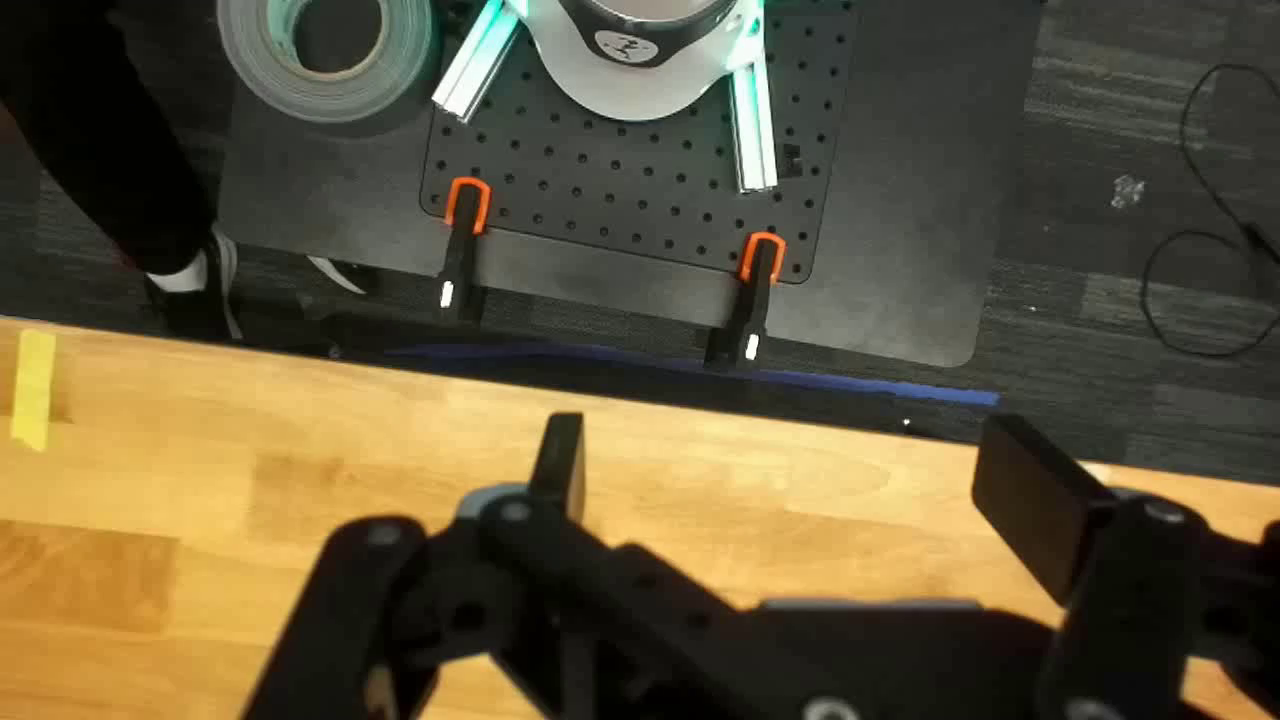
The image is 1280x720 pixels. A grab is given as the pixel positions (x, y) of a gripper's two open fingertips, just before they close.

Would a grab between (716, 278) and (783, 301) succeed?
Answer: Yes

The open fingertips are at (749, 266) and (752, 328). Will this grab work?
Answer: No

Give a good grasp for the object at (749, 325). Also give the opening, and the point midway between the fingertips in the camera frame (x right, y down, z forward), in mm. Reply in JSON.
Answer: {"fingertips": [[727, 294], [774, 306]], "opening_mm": 38, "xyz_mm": [83, -49, 567]}

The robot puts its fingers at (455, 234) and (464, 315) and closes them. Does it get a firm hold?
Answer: No

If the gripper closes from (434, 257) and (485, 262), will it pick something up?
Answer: Yes

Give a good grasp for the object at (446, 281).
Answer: [[438, 242], [489, 255]]

